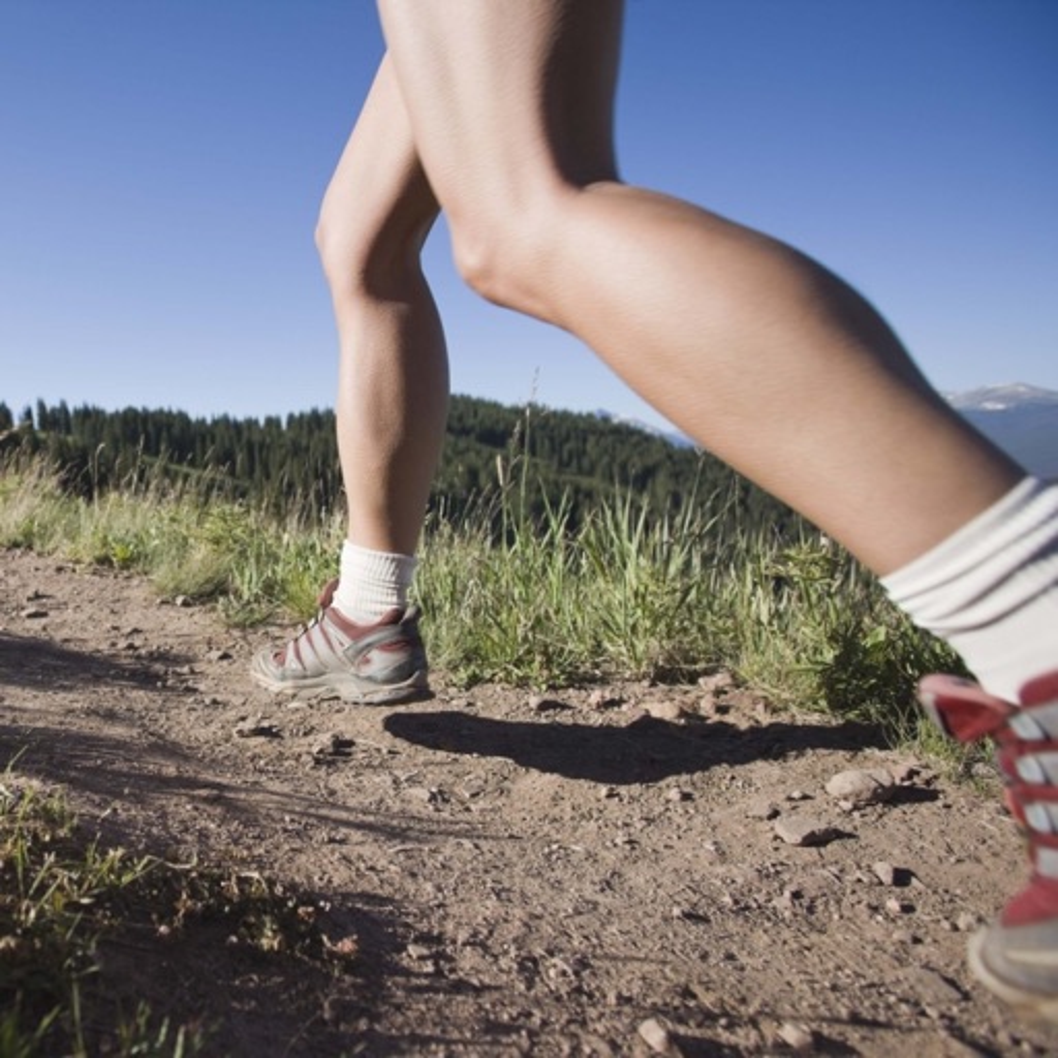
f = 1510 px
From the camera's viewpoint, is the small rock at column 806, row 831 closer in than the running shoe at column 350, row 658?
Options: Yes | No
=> Yes
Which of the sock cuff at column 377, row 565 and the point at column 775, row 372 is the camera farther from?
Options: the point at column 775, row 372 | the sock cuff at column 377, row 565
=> the sock cuff at column 377, row 565
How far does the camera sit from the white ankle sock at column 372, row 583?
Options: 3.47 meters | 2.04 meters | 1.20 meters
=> 2.04 meters
